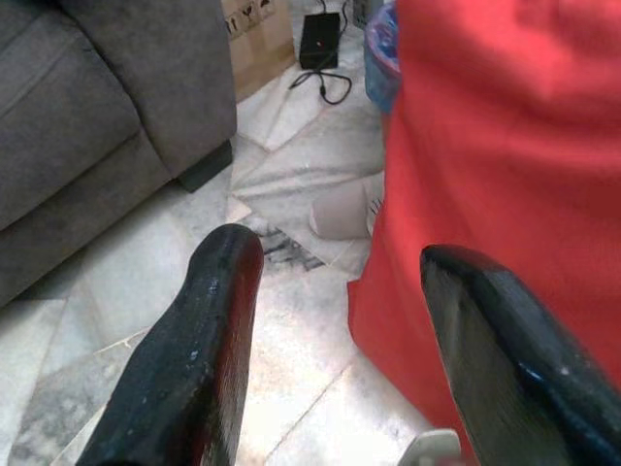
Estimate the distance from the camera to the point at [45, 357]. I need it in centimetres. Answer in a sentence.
That's 68.2 centimetres.

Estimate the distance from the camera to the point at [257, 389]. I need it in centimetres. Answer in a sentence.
That's 61.3 centimetres.

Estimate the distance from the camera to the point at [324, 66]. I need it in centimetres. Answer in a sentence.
That's 100.6 centimetres.

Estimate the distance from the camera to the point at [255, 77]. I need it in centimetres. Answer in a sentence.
That's 96.9 centimetres.

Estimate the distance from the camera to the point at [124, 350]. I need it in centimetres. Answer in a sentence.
That's 67.1 centimetres.

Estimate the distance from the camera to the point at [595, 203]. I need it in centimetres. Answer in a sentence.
That's 23.8 centimetres.

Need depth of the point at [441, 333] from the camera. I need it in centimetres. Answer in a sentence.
The point at [441, 333] sits about 9.1 centimetres away.

